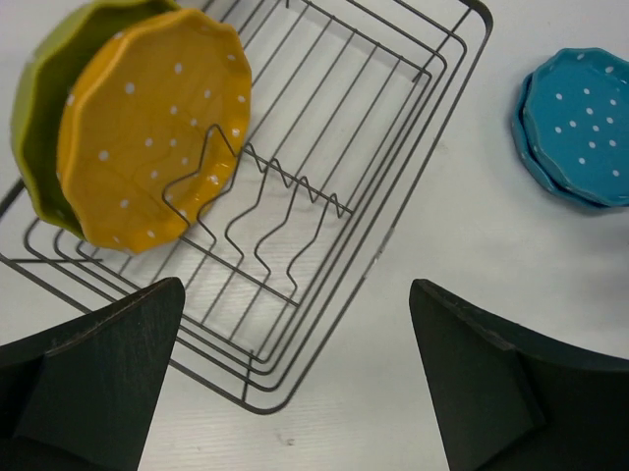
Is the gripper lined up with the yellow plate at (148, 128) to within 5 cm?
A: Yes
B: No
B
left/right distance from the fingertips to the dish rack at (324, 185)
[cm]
2 cm right.
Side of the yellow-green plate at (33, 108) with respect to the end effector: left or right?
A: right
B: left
B
